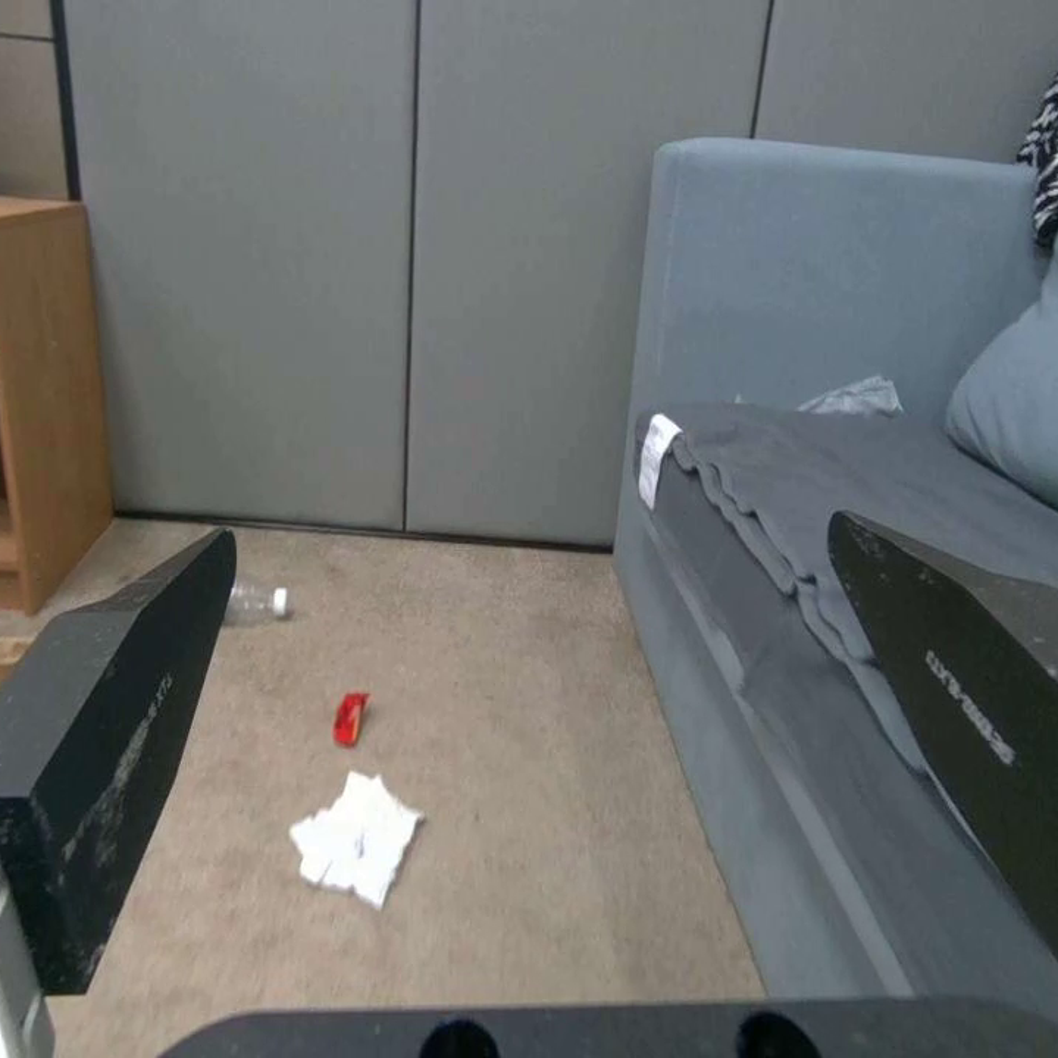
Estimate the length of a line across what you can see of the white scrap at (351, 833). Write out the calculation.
Real size ≈ 13.0 cm
Edges: (328, 887), (377, 776)
Size in the image = √((377 - 328)² + (887 - 776)²) = 121 px
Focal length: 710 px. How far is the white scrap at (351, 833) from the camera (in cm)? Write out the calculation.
Depth = focal length · real size / size in the image = 710 · 13.0 / 121 = 76.3 cm
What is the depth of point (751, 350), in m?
1.09
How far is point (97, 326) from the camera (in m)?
1.26
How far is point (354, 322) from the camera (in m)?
1.25
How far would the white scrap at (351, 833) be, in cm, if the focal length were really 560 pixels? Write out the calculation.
Depth = focal length · real size / size in the image = 560 · 13.0 / 121 = 60.2 cm
